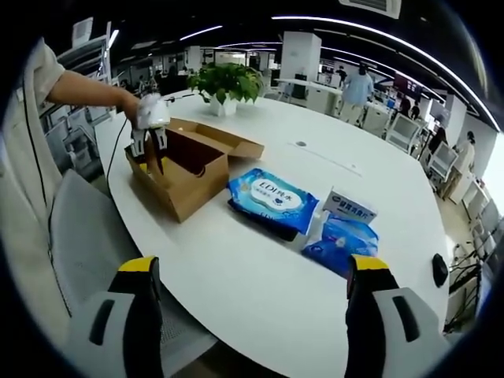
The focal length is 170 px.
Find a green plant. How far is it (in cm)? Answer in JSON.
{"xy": [237, 80], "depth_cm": 65.4}
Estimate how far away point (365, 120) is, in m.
2.241
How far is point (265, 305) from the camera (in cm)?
20.6
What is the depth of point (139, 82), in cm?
401.8
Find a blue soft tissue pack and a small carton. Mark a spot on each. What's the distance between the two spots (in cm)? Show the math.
Blue soft tissue pack: at (260, 193), depth: about 32.8 cm
Small carton: at (187, 146), depth: about 42.1 cm
Difference in the image plane: about 22.9 cm
Depth difference = 42.1 - 32.8 = 9.3 cm
Distance = sqrt(difference in the image plane^2 + depth difference^2) = sqrt(22.9^2 + 9.3^2) = 24.7 cm
